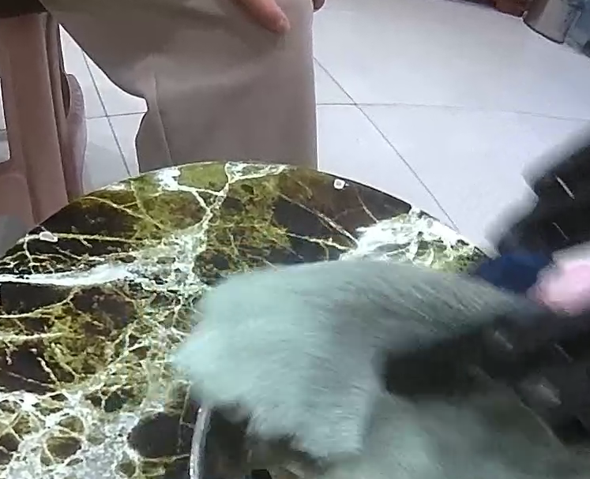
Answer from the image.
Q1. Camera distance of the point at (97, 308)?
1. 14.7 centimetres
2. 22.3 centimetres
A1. 2

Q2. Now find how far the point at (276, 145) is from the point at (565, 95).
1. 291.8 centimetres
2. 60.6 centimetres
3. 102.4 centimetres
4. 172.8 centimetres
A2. 4

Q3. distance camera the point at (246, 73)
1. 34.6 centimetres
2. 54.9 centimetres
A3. 2

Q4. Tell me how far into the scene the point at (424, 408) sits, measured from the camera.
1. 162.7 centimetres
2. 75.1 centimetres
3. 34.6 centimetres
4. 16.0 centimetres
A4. 4

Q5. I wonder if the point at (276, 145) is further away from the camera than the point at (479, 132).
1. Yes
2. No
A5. 2

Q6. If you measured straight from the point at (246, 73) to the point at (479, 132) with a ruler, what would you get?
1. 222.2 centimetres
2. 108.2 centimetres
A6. 2

